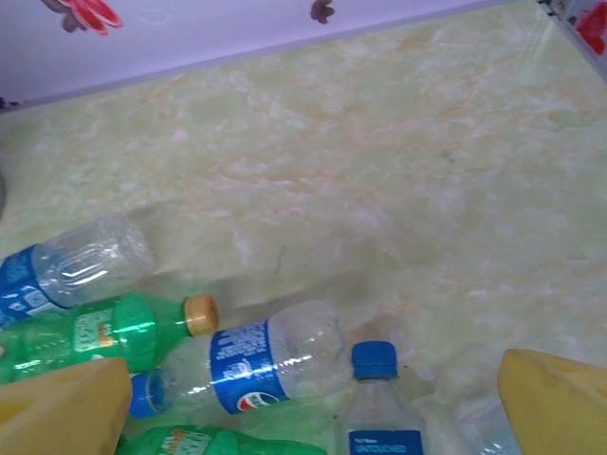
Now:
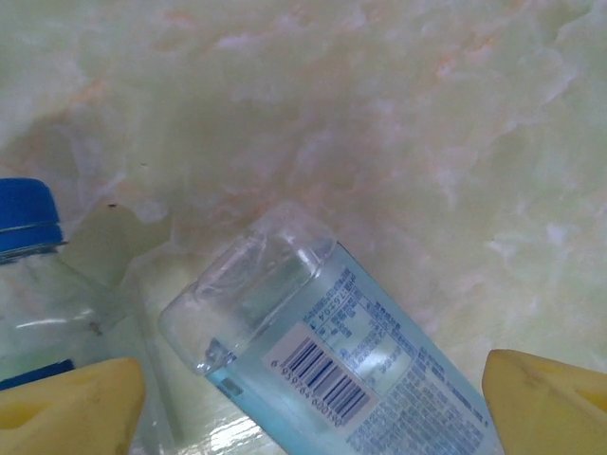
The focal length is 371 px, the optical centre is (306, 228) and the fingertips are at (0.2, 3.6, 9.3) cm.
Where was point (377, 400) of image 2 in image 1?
out of view
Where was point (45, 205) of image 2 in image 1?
[392, 356]
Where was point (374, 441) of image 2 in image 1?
out of view
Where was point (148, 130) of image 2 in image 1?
[429, 330]
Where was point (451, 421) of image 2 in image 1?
out of view
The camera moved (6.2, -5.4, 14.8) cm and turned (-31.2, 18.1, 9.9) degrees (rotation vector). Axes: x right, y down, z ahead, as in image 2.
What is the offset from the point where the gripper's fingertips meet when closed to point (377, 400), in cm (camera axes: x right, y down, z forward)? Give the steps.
In image 1: out of view, so can't triangulate
Depth by eye ≈ 10.1 cm
Right of the camera = (x − centre x) × depth / focal length = (377 − 306) × 10.1 / 371 = 1.9 cm
Down from the camera = (y − centre y) × depth / focal length = (400 − 228) × 10.1 / 371 = 4.7 cm
From the fingertips = (right, down, depth) − fingertips = (1.9, 4.7, 10.1) − (0.2, 3.6, 9.3) = (1.7, 1.1, 0.8) cm
Would the fingertips close on that exact spot? maybe
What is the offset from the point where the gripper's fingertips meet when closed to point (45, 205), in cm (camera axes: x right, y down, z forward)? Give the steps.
In image 1: (392, 356)
Lens distortion: small
With the camera's turn undone = (392, 356) rotated by (31.2, -18.1, -9.9) degrees = (272, 141)
Shift in x = 272 − 45 = 227 px
Pixels from centre = 272 − 306 = -34 px
Depth = (focal length × move right − pixels from centre × move ahead) / shift = (371 × 6.2 − (-34) × 14.8) / 227 = (2300.2 − (-503.2)) / 227 = 2803.4 / 227 = 12.3 cm
Right of the camera ≈ -8.8 cm
Down from the camera ≈ -0.8 cm
From the fingertips = (right, down, depth) − fingertips = (-8.8, -0.8, 12.3) − (0.2, 3.6, 9.3) = (-9.0, -4.4, 3.0) cm
Would the fingertips close on that exact spot? no
